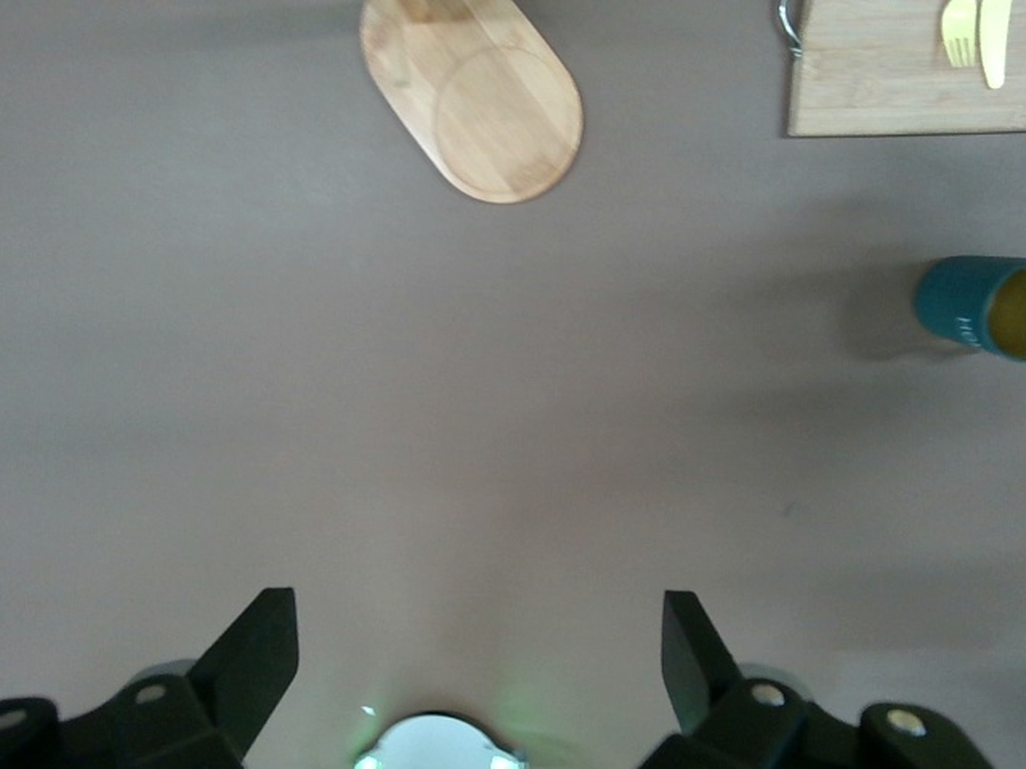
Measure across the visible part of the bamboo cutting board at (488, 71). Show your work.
Actual size ≈ 13.5 cm
Endpoints: (410, 130), (539, 34)
Size in pixels = √((539 − 410)² + (130 − 34)²) = 161 px
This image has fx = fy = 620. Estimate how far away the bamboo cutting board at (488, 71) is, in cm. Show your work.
Depth = focal length × actual size ÷ size in pixels = 620 × 13.5 ÷ 161 = 52.0 cm
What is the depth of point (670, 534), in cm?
65.0
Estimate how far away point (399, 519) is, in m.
0.654
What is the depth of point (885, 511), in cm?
63.8
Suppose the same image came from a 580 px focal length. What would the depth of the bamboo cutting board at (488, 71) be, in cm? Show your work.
Depth = focal length × actual size ÷ size in pixels = 580 × 13.5 ÷ 161 = 48.6 cm
